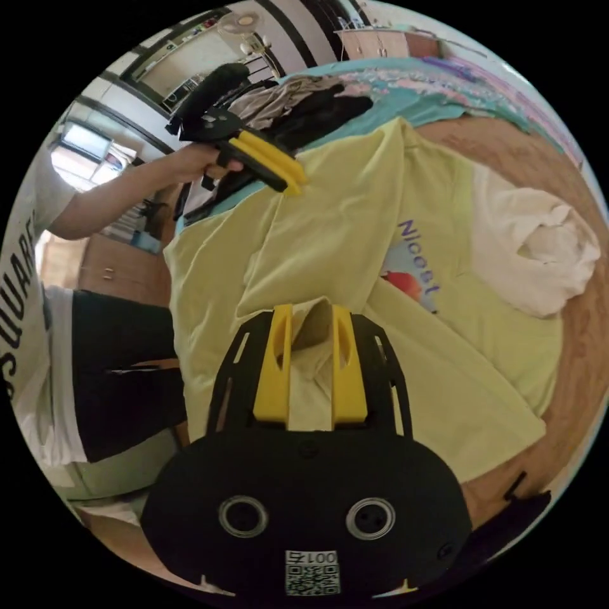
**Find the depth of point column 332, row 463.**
~0.041 m

